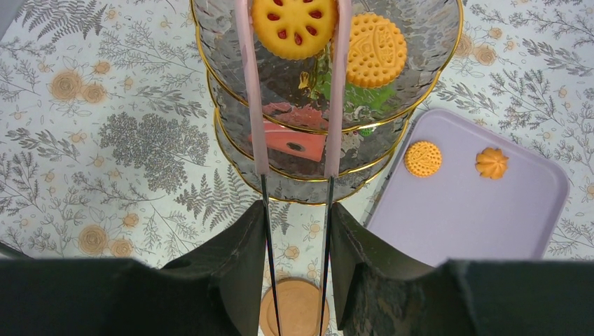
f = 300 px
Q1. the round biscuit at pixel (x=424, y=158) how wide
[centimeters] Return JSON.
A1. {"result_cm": 5.1}

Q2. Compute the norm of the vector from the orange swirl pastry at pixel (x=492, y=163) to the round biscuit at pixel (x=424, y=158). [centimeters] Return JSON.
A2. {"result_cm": 9.1}

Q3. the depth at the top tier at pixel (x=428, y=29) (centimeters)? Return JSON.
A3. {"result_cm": 18.4}

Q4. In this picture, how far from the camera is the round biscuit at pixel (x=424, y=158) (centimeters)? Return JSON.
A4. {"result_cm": 40.1}

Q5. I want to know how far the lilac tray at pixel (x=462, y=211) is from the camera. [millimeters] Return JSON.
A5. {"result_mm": 405}

